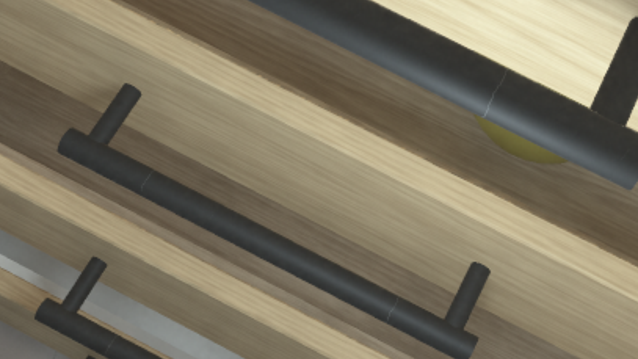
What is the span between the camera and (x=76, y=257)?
51.4cm

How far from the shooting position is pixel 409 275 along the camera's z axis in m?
0.545

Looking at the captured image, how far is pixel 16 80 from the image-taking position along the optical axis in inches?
22.42

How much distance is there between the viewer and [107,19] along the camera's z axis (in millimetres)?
392

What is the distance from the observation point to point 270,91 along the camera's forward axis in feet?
1.266

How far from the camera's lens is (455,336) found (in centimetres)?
39.1

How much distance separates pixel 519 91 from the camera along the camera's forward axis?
21.2cm

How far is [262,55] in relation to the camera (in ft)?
1.563
